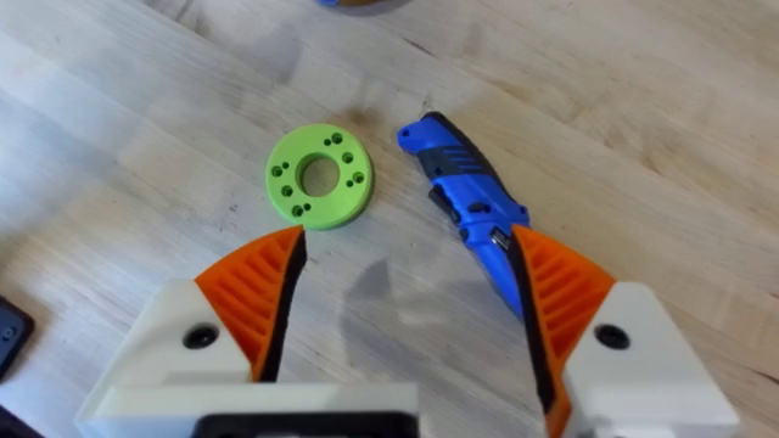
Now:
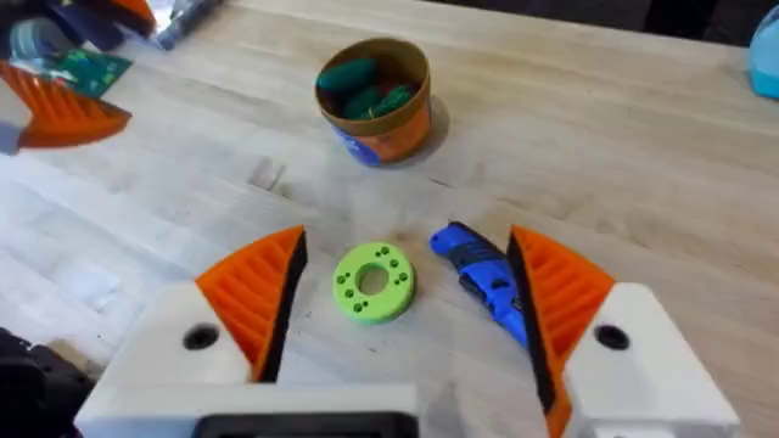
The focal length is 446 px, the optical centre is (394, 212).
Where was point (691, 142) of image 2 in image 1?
[749, 39]
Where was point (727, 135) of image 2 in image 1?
out of view
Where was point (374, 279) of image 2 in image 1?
[319, 172]
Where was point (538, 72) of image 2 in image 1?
out of view
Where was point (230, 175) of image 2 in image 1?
out of view
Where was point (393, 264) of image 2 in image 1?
[347, 158]
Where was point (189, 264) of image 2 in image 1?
[64, 119]
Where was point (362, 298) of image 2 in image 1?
[303, 199]
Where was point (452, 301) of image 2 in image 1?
[415, 211]
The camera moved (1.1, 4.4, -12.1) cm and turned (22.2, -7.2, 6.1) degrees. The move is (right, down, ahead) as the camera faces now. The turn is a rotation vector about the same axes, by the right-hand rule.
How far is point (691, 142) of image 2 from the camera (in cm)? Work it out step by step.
Same point in image 1: (749, 39)
Lens distortion: small
Corrected for the turn = (749, 39) rotated by (-22.2, 7.2, -6.1) degrees = (800, 172)
Parallax in x = 800 − 691 = 109 px
Pixels from centre = 800 − 394 = 406 px
Depth = (focal length × move right − pixels from centre × move ahead) ÷ parallax = (446 × 1.1 − 406 × (-12.1)) ÷ 109 = (490.6 − (-4912.6)) ÷ 109 = 5403.2 ÷ 109 = 49.6 cm
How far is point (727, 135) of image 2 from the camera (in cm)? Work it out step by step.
Same point in image 1: out of view, so can't triangulate
Depth by eye ≈ 49.8 cm
